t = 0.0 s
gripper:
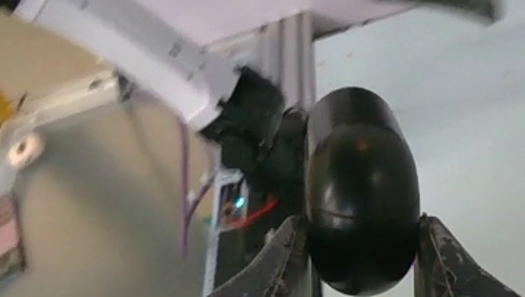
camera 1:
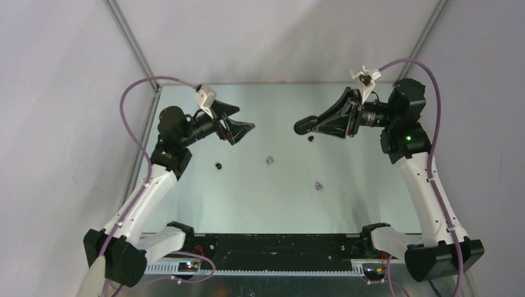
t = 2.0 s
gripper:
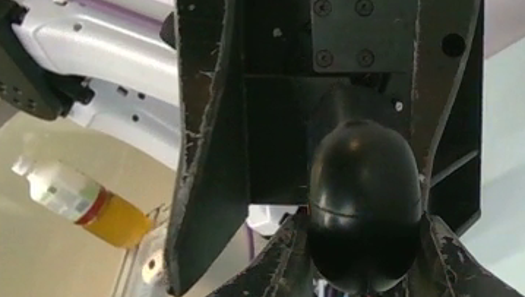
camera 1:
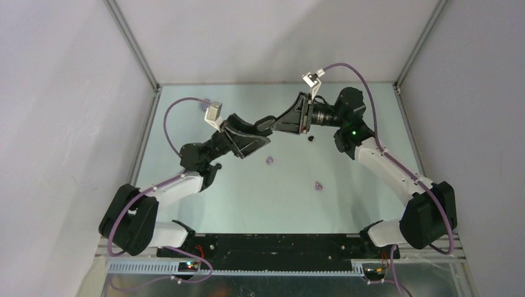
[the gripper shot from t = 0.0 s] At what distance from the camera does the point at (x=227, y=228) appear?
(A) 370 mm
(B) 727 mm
B
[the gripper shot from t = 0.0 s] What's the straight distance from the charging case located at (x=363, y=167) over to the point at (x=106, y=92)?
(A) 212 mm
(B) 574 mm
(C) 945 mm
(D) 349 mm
C
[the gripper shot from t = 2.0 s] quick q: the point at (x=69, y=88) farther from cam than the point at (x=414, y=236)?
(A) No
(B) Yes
B
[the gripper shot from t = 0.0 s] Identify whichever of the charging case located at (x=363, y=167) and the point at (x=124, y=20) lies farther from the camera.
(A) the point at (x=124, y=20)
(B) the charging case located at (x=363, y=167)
A
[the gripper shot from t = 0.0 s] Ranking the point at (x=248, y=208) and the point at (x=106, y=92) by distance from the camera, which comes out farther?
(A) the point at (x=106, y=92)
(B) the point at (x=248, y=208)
A
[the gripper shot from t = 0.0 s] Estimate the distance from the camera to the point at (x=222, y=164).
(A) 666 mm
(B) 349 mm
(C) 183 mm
A
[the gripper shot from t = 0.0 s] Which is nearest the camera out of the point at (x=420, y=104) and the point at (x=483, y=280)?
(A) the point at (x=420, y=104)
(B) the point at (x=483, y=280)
B
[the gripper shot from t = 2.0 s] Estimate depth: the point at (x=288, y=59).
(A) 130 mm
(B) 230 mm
B
